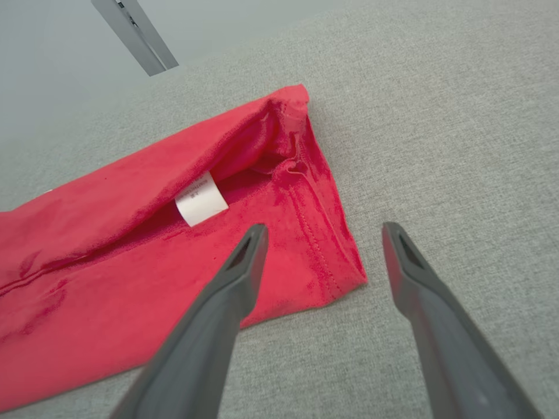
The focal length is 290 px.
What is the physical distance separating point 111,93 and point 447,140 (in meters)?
0.41

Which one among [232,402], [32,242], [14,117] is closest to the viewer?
[232,402]

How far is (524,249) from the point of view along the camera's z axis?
0.12 meters

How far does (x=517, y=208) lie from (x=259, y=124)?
0.15 m

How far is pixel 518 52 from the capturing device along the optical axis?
0.19m

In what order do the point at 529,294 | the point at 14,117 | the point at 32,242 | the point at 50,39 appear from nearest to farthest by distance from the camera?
the point at 529,294
the point at 32,242
the point at 50,39
the point at 14,117

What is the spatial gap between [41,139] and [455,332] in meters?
0.47

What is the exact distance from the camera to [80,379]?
0.17 metres

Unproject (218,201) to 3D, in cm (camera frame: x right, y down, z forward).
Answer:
(-3.9, -0.5, 18.9)

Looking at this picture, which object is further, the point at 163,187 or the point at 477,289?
the point at 163,187

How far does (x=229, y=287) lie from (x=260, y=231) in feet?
0.09

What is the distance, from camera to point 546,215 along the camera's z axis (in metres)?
0.13

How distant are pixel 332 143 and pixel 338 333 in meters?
0.12

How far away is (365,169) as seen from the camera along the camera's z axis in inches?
6.97

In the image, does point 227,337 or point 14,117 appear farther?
point 14,117

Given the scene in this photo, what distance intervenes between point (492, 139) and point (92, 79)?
819mm

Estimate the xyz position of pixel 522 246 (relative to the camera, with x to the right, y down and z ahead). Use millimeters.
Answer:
(118, 18, 125)

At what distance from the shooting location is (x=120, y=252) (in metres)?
0.21

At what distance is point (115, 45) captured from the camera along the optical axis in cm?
64.2

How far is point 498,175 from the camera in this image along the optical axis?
0.15 meters

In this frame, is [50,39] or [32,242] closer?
[32,242]

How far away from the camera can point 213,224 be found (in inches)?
7.61

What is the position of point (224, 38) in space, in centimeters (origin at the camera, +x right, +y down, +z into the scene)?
(-12.0, -37.8, 64.2)
